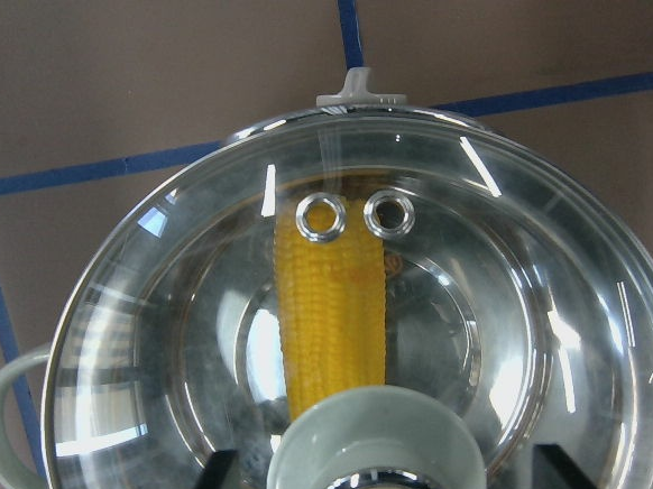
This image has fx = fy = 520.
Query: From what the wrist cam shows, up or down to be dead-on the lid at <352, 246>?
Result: up
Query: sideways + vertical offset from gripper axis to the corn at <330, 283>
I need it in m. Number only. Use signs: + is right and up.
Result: -0.018, 0.047
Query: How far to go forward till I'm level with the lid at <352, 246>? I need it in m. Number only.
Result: 0.065
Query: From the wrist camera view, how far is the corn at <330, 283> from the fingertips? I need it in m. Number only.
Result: 0.084
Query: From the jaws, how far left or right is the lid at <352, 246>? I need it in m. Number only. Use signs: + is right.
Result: -0.008
